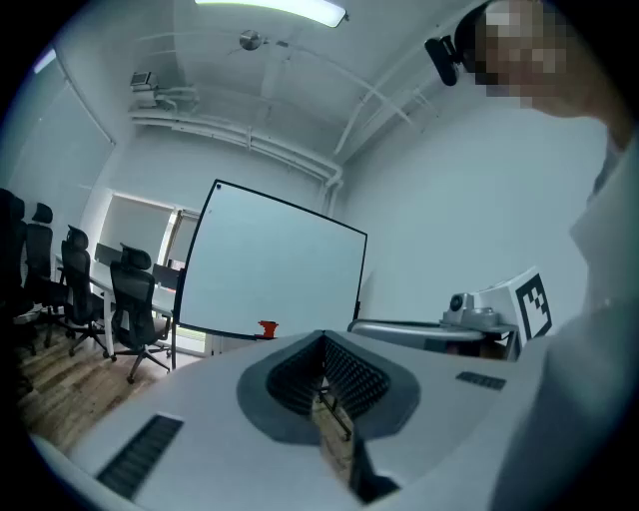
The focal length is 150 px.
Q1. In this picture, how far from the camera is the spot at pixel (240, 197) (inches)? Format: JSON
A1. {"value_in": 31.9}

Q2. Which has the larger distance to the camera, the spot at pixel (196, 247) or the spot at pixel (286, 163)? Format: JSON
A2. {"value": "spot at pixel (286, 163)"}

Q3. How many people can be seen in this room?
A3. Just one person.

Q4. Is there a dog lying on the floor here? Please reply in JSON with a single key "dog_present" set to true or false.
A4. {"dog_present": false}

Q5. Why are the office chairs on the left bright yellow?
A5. The office chairs on the left are actually black, not yellow.

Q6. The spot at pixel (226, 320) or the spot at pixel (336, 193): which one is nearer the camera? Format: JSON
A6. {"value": "spot at pixel (226, 320)"}

